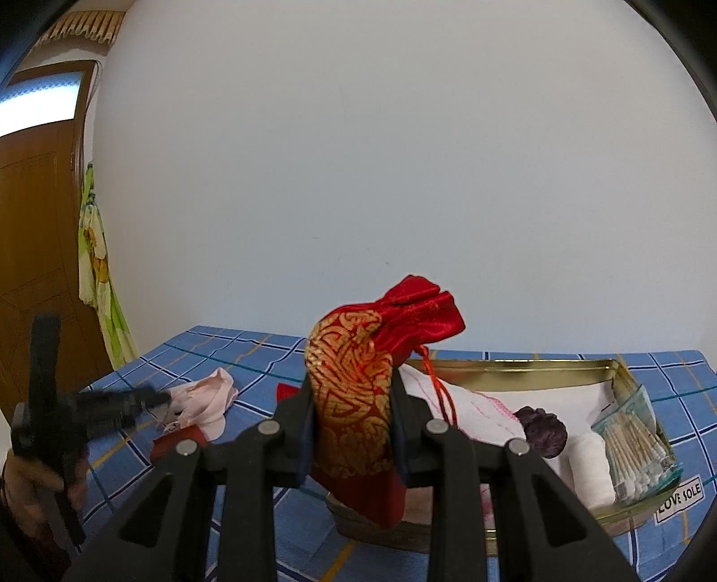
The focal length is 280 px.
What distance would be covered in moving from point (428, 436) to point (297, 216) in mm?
402

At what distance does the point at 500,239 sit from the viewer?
30.3 cm

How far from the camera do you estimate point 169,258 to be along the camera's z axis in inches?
24.53

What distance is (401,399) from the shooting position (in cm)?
9.5

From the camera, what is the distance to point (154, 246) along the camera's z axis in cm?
64.3

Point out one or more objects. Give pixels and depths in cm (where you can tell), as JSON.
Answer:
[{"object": "brown door", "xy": [35, 223]}, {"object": "pink cloth", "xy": [206, 398]}, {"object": "gold tin tray", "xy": [515, 365], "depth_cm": 32.6}, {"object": "green floral cloth", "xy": [96, 268]}]

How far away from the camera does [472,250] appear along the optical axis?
0.325 meters

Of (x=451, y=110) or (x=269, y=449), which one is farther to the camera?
(x=451, y=110)

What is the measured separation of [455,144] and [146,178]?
81.4cm

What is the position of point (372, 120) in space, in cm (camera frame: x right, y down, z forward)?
(2.9, -25.5, 30.7)

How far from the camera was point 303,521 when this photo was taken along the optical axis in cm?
17.5

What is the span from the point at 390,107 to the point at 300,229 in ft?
0.770

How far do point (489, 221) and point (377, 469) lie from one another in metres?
0.316

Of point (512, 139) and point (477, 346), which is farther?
point (477, 346)

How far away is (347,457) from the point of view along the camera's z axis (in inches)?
3.63

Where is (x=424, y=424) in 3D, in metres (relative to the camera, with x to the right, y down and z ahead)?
(0.024, 0.037, 0.080)

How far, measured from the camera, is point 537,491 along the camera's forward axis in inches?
2.03

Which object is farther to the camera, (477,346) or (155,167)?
(155,167)
